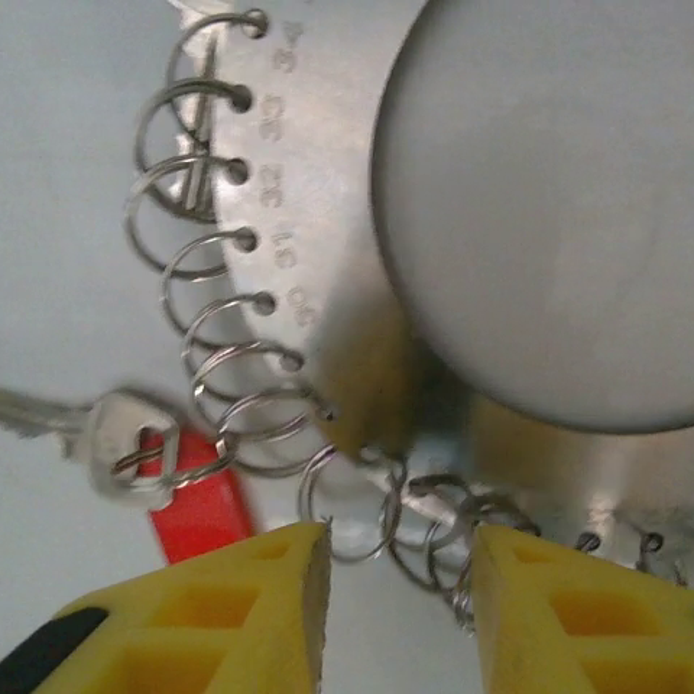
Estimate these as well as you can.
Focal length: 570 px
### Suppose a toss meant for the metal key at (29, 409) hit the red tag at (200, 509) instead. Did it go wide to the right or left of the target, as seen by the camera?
Right.

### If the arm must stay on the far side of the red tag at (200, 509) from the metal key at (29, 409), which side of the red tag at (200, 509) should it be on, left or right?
Right.

